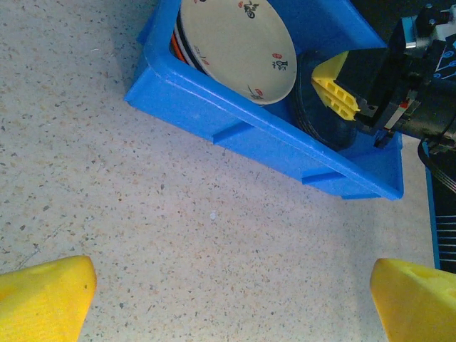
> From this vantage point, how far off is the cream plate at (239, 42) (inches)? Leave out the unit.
12.7
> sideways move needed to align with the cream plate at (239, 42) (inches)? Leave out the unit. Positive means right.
0.3
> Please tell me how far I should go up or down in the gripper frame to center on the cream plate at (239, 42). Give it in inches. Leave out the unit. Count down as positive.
-2.3
